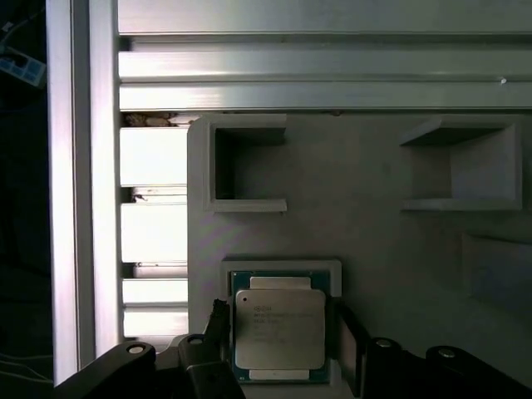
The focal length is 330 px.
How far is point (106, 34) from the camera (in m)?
0.169
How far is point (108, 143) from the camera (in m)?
0.171
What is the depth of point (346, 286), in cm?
16.6
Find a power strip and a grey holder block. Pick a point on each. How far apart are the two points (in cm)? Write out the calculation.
Power strip: at (32, 74), depth ~ 97.6 cm
Grey holder block: at (228, 135), depth ~ 14.1 cm
Difference across the image ~ 77.2 cm
Depth difference = 97.6 - 14.1 = 83.5 cm
Distance = sqrt(difference across the image**2 + depth difference**2) = sqrt(77.2**2 + 83.5**2) = 113.7 cm
